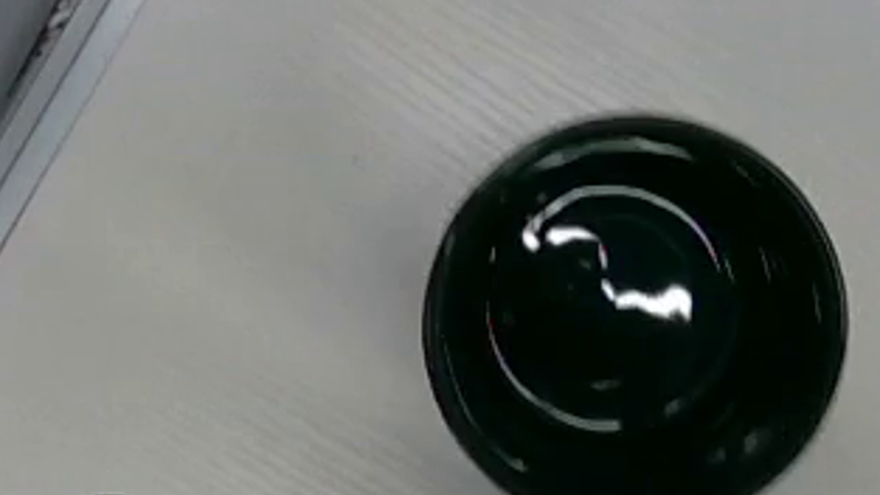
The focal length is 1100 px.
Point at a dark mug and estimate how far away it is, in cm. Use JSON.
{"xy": [633, 302], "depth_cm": 30.3}
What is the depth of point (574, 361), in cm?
30.5
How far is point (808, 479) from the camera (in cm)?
31.7
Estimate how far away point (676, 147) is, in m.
0.23
